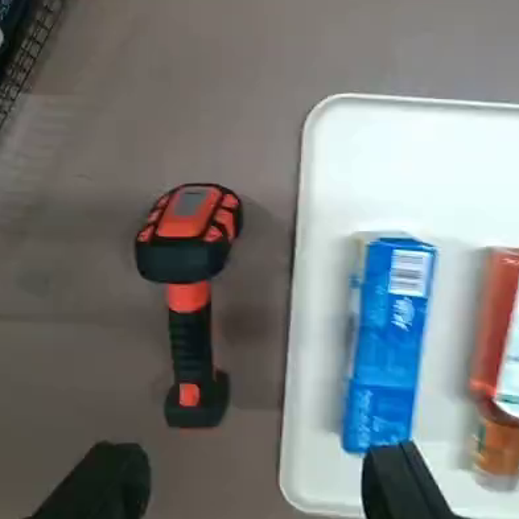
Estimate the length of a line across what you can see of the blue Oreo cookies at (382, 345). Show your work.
Actual size: about 5.4 cm
Edge pixels: (354, 341), (423, 352)
Size in pixels = sqrt((423 - 354)^2 + (352 - 341)^2) = 70 px
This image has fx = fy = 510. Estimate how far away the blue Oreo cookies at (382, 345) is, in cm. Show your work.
Depth = focal length * actual size / size in pixels = 510 * 5.4 / 70 = 39.3 cm
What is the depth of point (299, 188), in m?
0.43
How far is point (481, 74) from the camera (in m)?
0.40
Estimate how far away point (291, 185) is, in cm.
43.1
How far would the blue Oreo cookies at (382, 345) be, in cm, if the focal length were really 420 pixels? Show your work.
Depth = focal length * actual size / size in pixels = 420 * 5.4 / 70 = 32.4 cm
